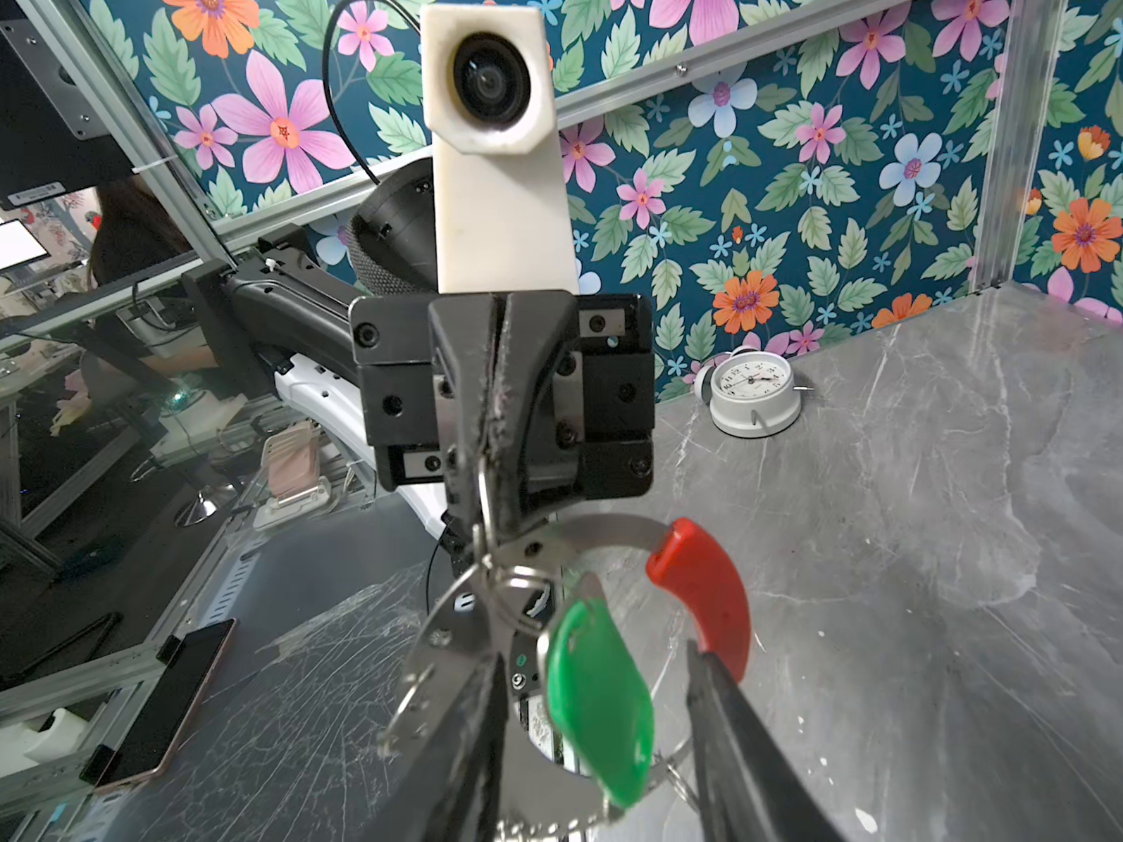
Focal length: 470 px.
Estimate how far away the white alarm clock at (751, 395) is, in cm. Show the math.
Physical size ≈ 12.1 cm
Edge pixels: (731, 355), (771, 434)
Size in pixels = sqrt((771 - 731)^2 + (434 - 355)^2) = 89 px
Distance from the camera = focal length * physical size / size in pixels = 470 * 12.1 / 89 = 63.9 cm
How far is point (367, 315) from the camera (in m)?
0.150
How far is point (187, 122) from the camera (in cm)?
52.9
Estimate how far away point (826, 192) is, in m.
0.668
